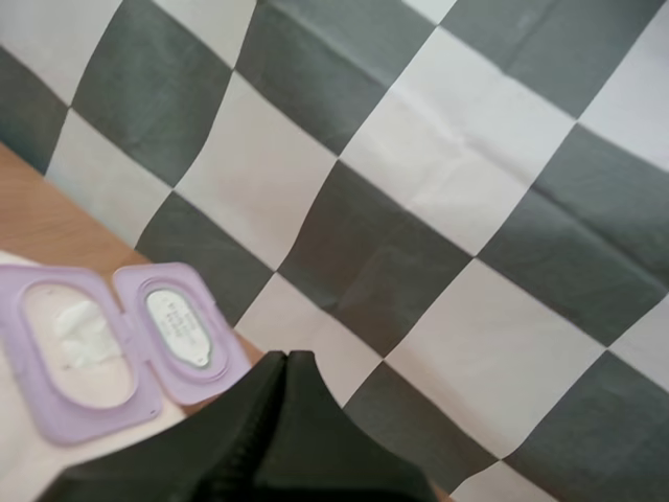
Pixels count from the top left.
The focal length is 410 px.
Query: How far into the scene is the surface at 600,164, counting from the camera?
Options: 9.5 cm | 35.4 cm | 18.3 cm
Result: 35.4 cm
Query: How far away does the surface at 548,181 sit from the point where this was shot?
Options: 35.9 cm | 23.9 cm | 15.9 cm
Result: 35.9 cm
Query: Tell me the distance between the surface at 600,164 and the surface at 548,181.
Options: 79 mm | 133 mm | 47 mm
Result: 47 mm
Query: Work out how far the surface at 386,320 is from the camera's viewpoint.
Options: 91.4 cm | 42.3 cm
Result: 42.3 cm
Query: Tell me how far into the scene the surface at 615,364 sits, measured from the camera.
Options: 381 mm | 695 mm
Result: 381 mm
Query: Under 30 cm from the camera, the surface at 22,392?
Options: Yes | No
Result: Yes
